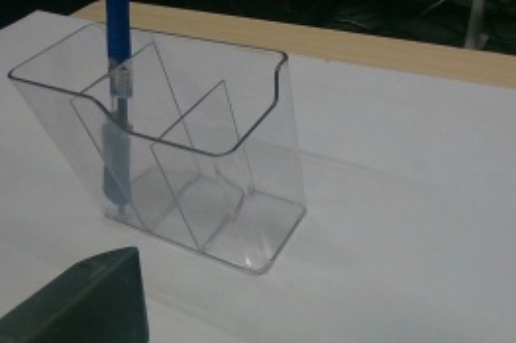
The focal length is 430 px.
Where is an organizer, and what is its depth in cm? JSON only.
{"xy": [175, 185], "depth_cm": 20.2}
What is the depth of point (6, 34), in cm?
49.3
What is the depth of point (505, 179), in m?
0.269
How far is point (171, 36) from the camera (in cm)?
21.6
